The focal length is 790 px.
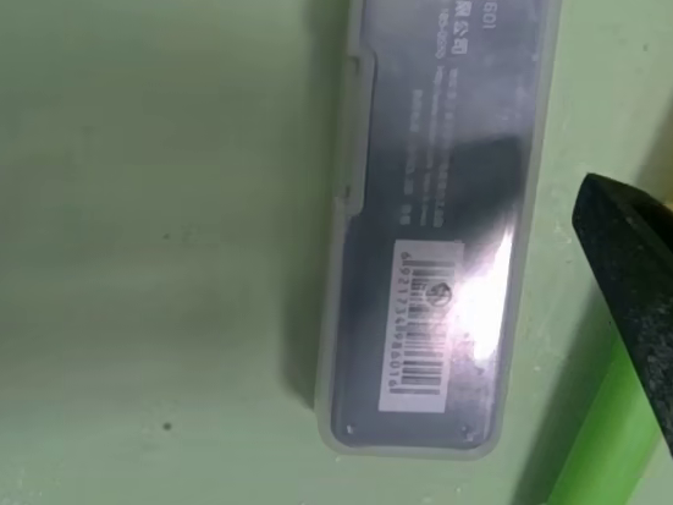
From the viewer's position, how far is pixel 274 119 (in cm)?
15.2

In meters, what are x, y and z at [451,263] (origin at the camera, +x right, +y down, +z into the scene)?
(0.020, 0.002, 0.150)

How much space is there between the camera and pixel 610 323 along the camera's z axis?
0.173 m

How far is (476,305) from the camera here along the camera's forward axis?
0.153 m

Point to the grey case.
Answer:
[452,140]

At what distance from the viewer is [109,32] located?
0.469ft

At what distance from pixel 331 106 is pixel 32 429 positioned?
92 mm

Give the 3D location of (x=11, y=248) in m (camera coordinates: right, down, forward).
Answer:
(-0.066, -0.001, 0.152)

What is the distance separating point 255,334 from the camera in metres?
0.164

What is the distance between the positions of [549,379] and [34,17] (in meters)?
0.128

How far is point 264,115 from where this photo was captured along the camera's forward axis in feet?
0.497

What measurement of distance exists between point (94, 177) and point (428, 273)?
67mm

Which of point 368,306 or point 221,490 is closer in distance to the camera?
point 368,306

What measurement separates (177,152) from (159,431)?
6.0cm

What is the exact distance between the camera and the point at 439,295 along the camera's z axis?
0.151m

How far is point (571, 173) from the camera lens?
0.535 feet

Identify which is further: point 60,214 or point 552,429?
point 552,429
